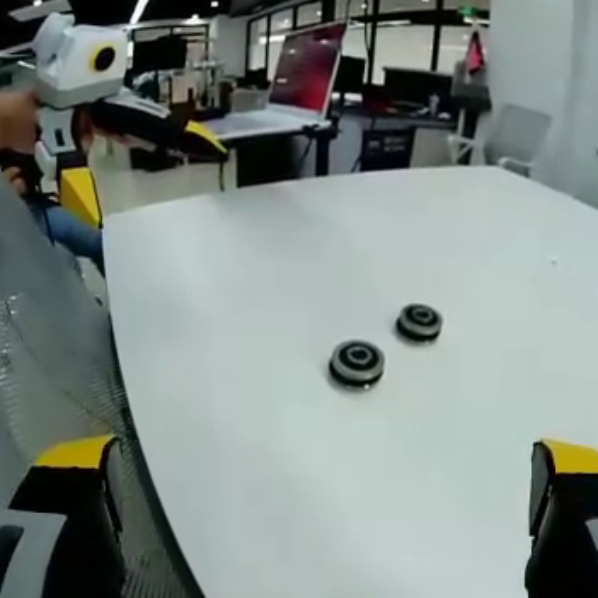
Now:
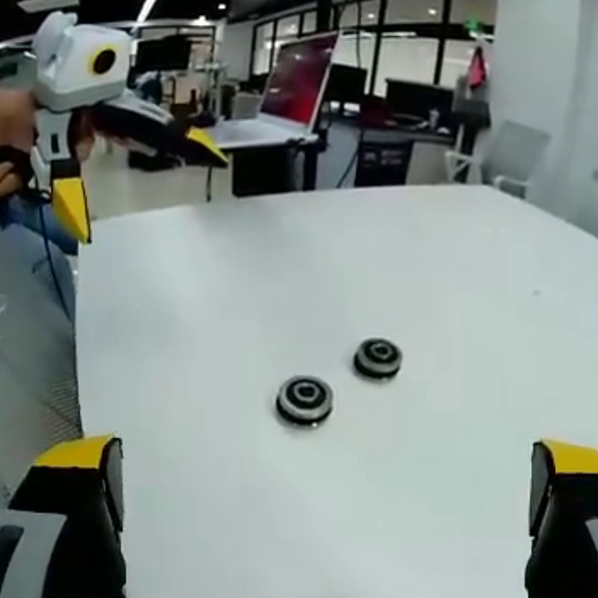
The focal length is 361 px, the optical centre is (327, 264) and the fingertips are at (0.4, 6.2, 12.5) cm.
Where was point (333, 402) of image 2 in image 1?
[384, 365]
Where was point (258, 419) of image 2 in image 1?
[313, 382]
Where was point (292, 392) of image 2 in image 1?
[345, 355]
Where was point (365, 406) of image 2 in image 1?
[412, 369]
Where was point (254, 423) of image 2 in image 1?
[310, 386]
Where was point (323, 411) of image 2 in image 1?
[375, 373]
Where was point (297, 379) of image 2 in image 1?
[348, 343]
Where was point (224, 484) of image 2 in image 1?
[285, 450]
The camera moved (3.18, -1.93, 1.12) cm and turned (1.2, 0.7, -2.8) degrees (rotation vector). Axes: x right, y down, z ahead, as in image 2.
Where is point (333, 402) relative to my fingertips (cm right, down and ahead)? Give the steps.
In image 1: (384, 365)
Lens distortion: small
With the camera's turn undone = (384, 365) rotated by (-1.2, -0.7, 2.8) degrees = (375, 376)
Parallax in x = 375 − 333 = 42 px
Pixels from centre = 375 − 327 = 48 px
Depth = (focal length × move right − pixels from centre × move ahead) ÷ parallax = (361 × 3.18 − 48 × 1.12) ÷ 42 = (1147.98 − 53.76) ÷ 42 = 1094.22 ÷ 42 = 26.1 cm
Right of the camera ≈ 0.4 cm
Down from the camera ≈ 10.6 cm
From the fingertips = (right, down, depth) − fingertips = (0.4, 10.6, 26.1) − (0.4, 6.2, 12.5) = (0.0, 4.4, 13.6) cm
Is that point where the fingertips would close? no
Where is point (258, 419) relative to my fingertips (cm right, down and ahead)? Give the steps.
In image 1: (313, 382)
Lens distortion: too large to triangulate
Depth by eye ≈ 25.5 cm
Right of the camera ≈ -5.3 cm
Down from the camera ≈ 11.9 cm
From the fingertips = (right, down, depth) − fingertips = (-5.3, 11.9, 25.5) − (0.4, 6.2, 12.5) = (-5.7, 5.7, 13.0) cm
Is that point where the fingertips would close? no
